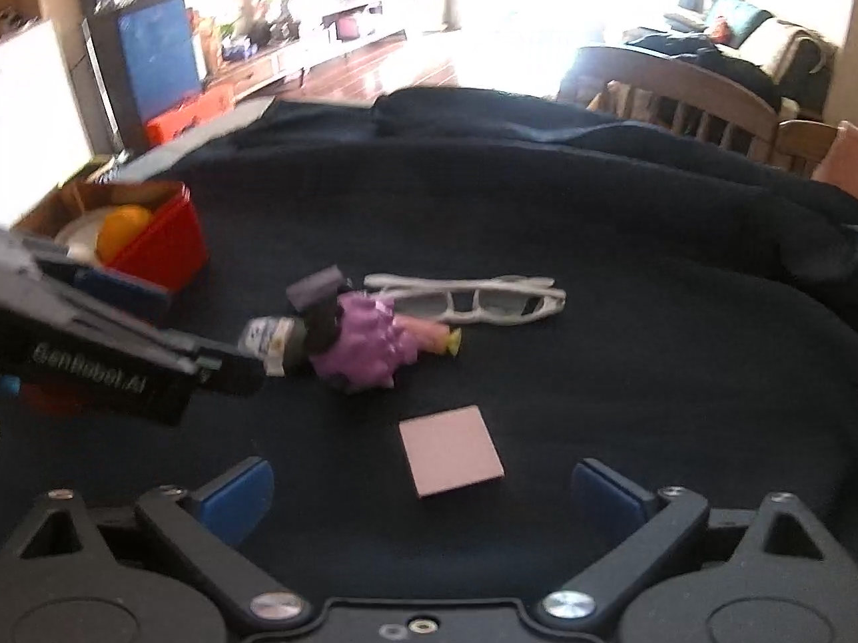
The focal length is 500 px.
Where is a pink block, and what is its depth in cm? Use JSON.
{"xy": [449, 449], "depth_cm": 23.4}
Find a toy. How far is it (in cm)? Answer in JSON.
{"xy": [362, 347], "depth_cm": 24.1}
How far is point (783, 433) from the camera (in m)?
0.235
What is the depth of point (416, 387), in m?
0.272
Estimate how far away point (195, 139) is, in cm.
54.5
